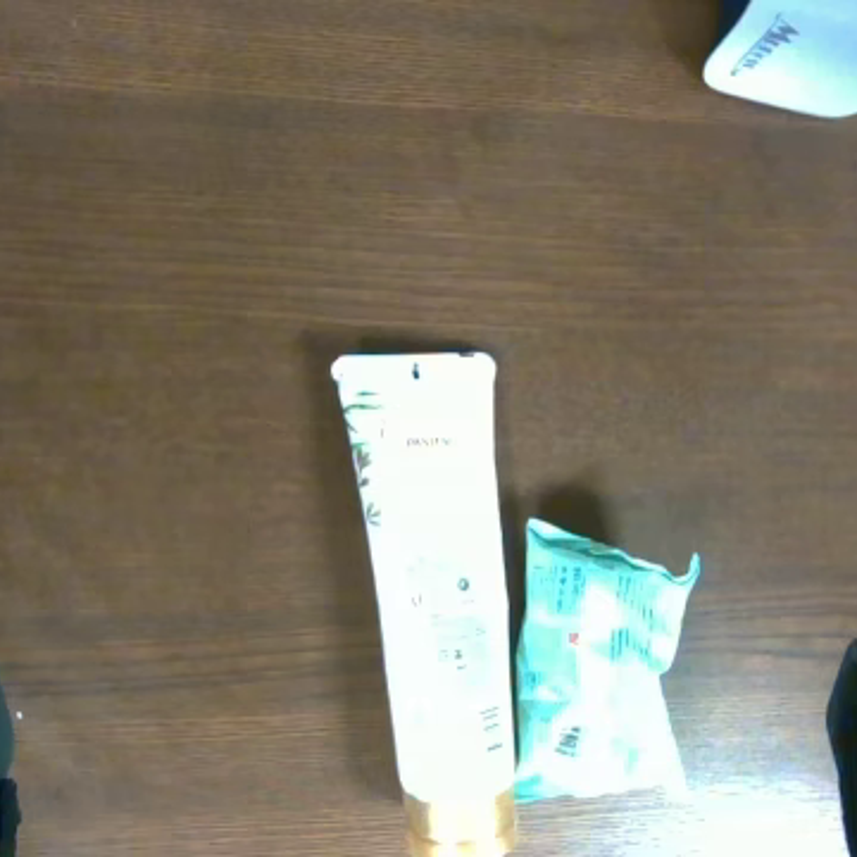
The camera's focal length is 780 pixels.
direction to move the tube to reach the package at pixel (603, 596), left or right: right
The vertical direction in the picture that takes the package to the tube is up.
